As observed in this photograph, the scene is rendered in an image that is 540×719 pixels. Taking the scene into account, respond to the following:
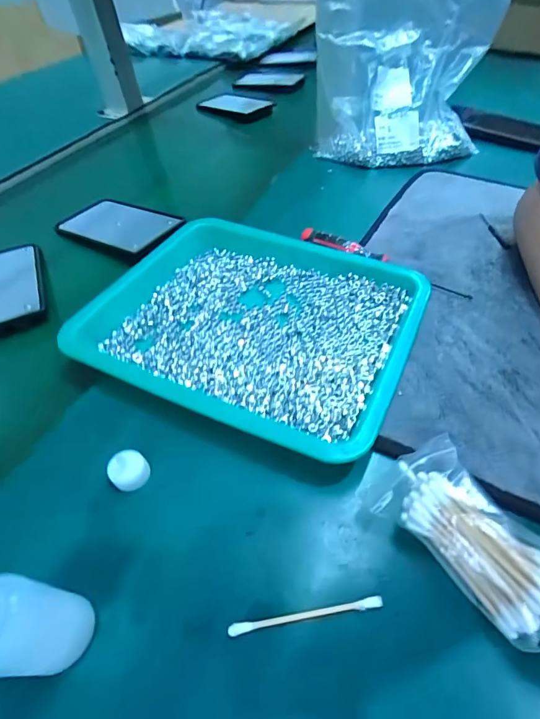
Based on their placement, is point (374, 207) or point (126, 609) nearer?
point (126, 609)

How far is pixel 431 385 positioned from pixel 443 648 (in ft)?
0.459

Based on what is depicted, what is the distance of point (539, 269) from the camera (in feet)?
1.002

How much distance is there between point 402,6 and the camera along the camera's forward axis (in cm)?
39.2

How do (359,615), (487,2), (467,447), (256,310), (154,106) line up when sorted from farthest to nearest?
(154,106), (487,2), (256,310), (467,447), (359,615)

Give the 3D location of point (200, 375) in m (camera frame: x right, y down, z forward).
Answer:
(-0.043, 0.010, 0.253)

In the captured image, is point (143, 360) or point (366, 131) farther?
point (366, 131)

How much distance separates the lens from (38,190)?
1.658ft

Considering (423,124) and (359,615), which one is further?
(423,124)

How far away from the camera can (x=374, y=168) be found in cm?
45.5

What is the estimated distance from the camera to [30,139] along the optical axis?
0.844m

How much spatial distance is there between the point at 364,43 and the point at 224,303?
1.136 feet

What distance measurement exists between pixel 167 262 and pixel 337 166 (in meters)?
0.267

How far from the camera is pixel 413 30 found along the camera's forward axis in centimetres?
40.6

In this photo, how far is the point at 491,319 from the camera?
0.282 m

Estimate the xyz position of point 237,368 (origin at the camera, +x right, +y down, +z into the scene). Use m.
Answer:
(-0.020, 0.006, 0.255)

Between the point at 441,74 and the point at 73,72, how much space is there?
0.687 metres

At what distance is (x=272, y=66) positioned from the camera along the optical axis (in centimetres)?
76.0

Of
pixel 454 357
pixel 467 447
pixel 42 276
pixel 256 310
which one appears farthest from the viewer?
pixel 42 276

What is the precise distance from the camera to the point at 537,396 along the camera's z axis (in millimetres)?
234

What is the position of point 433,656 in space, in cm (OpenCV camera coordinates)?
(7.5, 13.4, 16.3)

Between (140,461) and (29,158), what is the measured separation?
0.915m

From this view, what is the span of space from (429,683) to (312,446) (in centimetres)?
11.5
